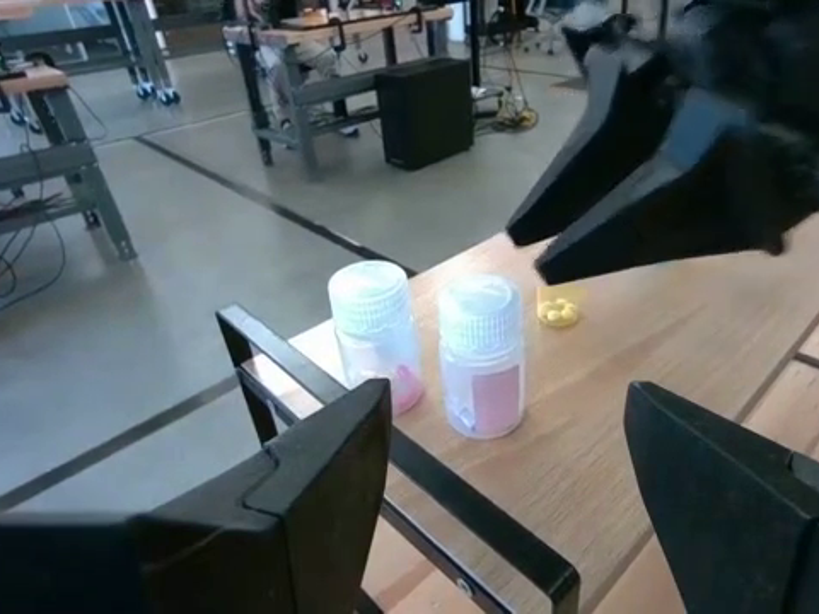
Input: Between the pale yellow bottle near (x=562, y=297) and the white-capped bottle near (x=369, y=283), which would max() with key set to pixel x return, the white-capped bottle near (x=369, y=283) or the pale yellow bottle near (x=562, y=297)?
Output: the pale yellow bottle
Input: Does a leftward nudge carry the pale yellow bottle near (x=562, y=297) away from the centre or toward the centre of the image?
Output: toward the centre
